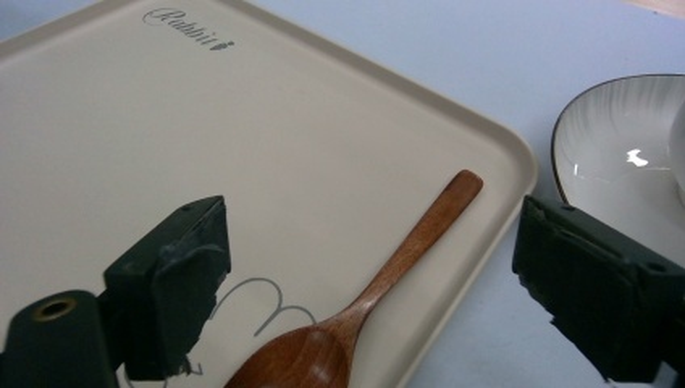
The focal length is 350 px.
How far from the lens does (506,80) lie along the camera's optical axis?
26.4 cm

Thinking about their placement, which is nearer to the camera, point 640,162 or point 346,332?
point 346,332

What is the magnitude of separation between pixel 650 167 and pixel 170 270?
25.5cm

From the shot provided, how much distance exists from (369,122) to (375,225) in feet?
0.260

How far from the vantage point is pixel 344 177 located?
0.695ft

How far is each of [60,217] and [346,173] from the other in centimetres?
16.6

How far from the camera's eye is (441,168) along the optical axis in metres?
0.214

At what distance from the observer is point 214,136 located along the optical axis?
232 millimetres

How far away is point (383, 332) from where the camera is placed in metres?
0.161

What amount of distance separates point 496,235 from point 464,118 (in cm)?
8.7

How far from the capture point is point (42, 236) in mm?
193

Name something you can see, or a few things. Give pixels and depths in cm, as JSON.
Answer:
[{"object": "wooden spoon", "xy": [364, 298], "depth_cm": 16.0}]

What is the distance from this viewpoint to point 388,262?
0.565 ft

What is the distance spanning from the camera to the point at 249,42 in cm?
29.1

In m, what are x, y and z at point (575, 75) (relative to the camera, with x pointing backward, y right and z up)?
(-0.268, 0.180, 0.091)

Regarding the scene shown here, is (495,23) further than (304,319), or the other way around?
(495,23)

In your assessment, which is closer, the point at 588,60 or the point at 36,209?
the point at 36,209

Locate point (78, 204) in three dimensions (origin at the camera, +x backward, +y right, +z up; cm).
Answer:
(-20.4, -15.4, -0.6)
